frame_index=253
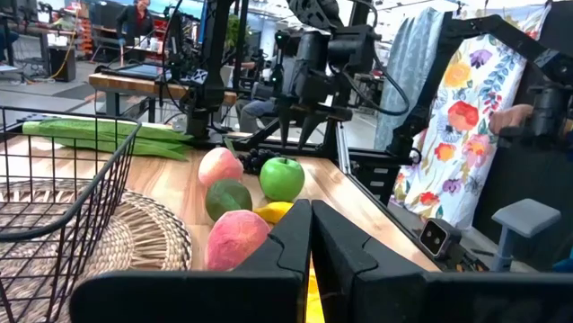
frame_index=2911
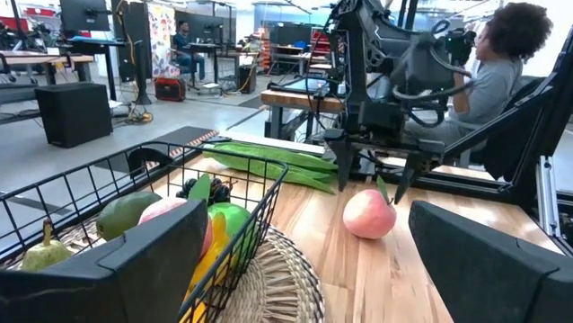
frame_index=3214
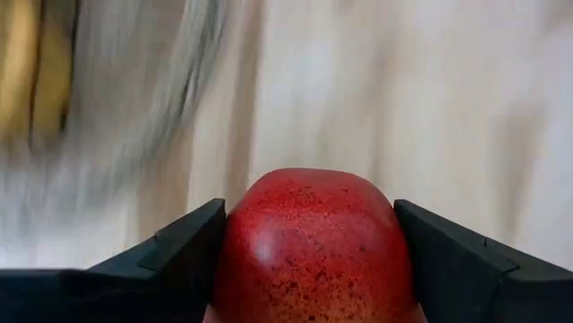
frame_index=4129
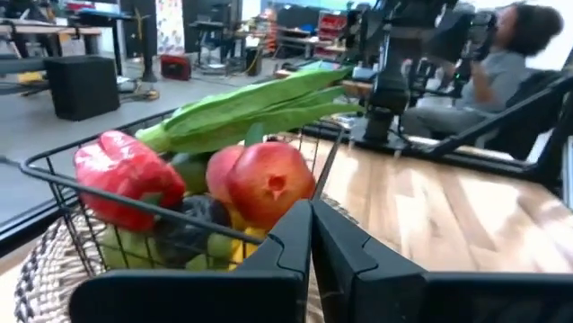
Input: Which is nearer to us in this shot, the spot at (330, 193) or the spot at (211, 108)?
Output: spot at (211, 108)
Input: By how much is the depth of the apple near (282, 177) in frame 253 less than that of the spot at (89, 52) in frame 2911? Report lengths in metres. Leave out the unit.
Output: 2.93
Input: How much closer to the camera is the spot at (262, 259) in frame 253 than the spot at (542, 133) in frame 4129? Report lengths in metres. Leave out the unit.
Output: 0.56
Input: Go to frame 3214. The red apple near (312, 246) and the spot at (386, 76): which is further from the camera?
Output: spot at (386, 76)
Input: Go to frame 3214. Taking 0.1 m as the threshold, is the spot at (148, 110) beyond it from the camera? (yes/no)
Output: Yes.
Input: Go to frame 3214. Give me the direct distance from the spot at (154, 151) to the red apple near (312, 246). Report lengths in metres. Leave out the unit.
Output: 0.17
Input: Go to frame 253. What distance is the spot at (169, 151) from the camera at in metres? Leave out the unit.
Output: 0.64
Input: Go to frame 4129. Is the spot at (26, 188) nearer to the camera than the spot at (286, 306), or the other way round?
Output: spot at (286, 306)
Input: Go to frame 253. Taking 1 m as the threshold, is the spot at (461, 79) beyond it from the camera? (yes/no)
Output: Yes.
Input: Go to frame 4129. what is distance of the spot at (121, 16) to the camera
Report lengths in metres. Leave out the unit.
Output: 3.62
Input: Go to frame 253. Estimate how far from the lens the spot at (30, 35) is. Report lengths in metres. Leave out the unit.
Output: 4.22
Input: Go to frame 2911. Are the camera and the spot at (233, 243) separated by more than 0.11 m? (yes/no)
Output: Yes.
